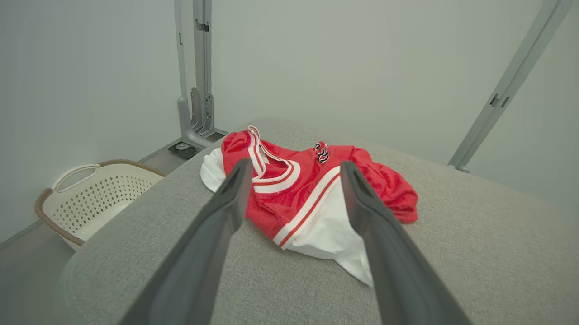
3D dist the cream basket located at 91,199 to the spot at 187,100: 418 mm.
